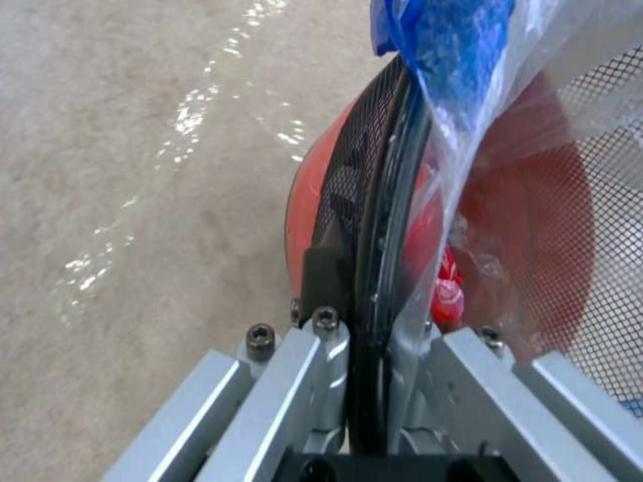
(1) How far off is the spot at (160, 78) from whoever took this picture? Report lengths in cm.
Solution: 43.1 centimetres
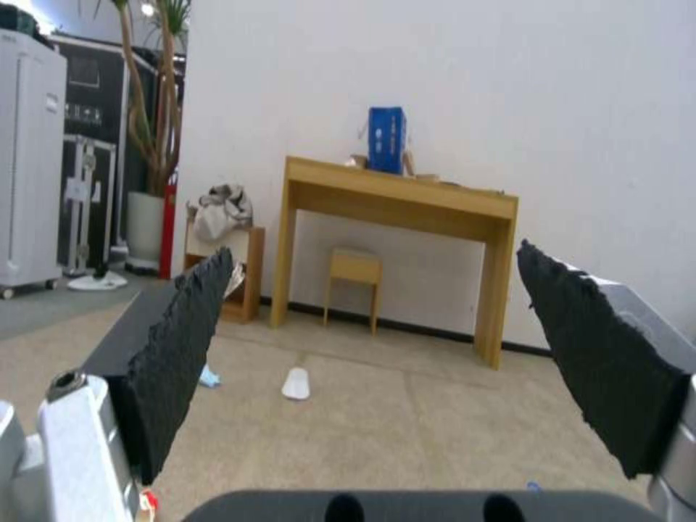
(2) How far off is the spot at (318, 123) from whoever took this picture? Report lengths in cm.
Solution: 249.3 centimetres
